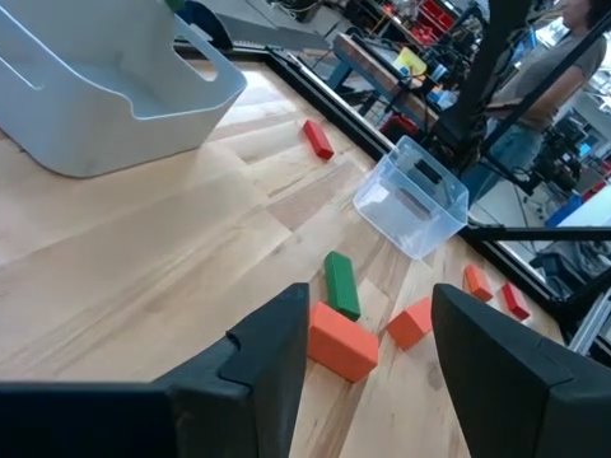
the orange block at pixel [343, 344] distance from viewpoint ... 30 centimetres.
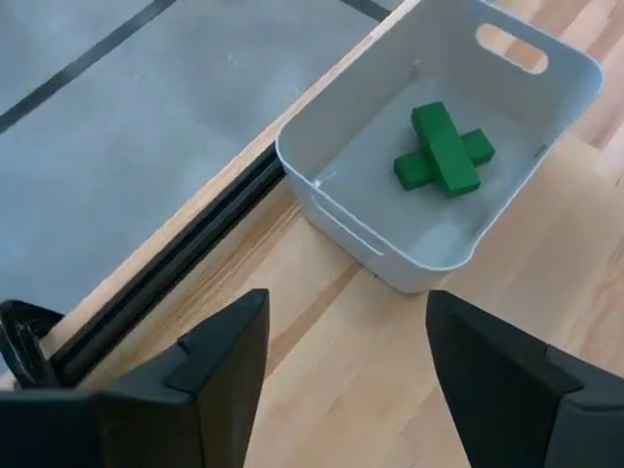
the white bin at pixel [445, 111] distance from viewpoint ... 32 centimetres.
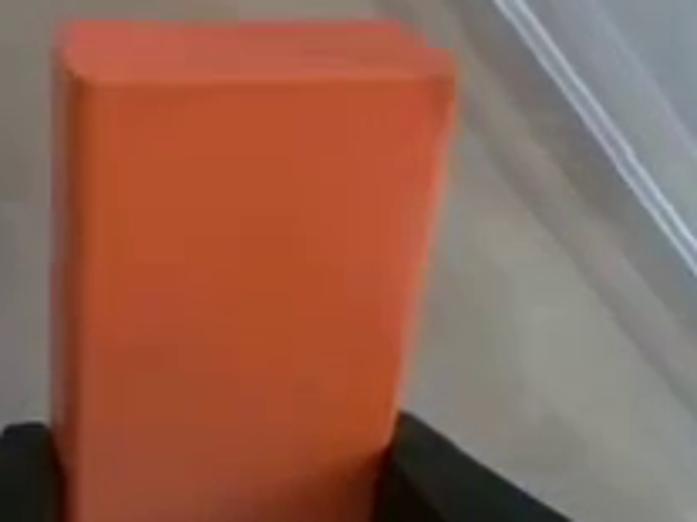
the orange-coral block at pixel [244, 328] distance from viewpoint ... 9 centimetres.
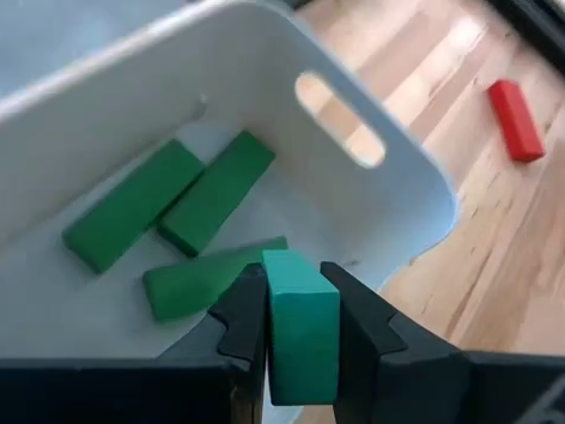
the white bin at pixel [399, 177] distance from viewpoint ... 19 centimetres.
